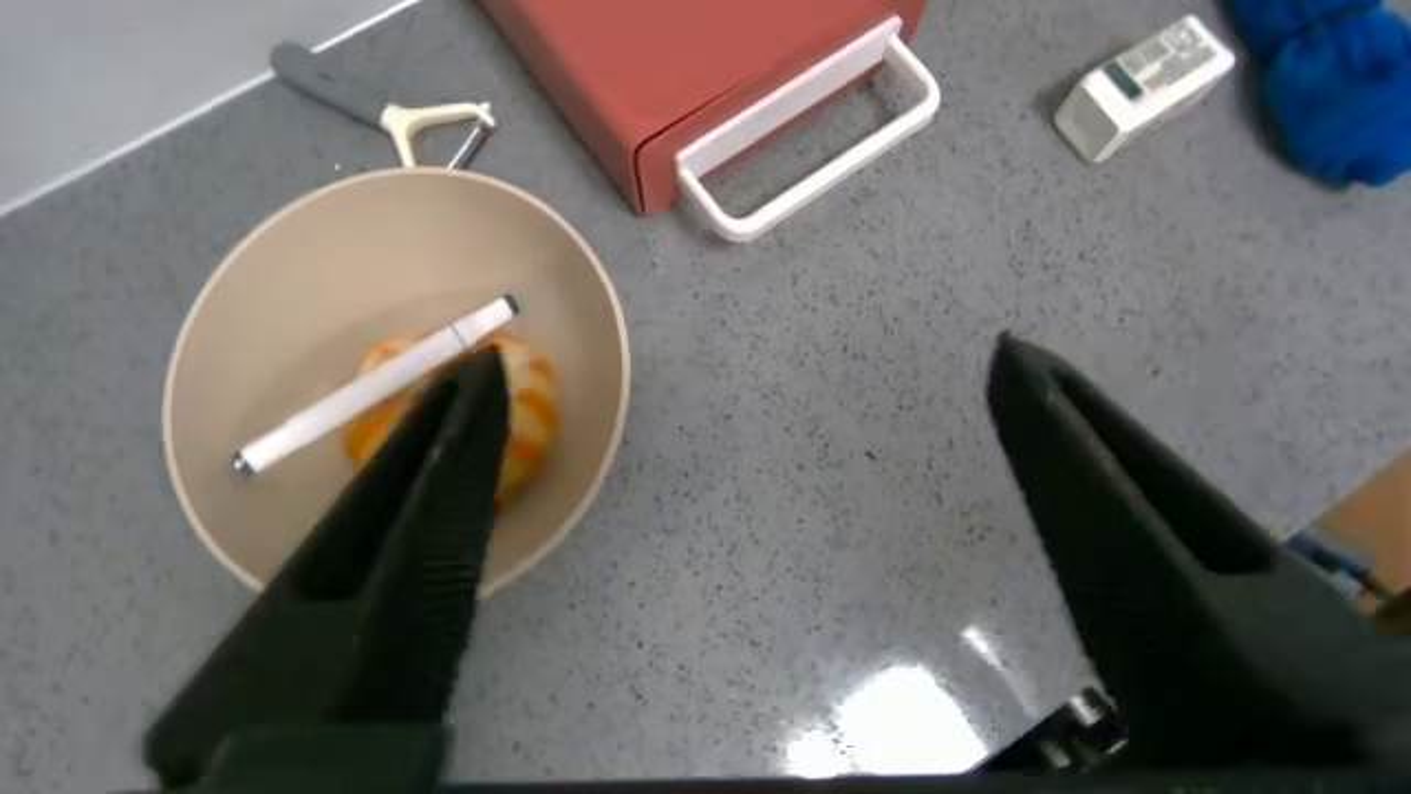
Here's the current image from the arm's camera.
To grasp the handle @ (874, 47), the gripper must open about 5.9 cm.
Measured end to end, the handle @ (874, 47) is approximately 15.1 cm.
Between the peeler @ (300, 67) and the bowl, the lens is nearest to the bowl.
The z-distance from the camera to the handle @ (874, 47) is 39.1 cm.
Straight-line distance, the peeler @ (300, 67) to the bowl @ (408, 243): 17.0 cm.
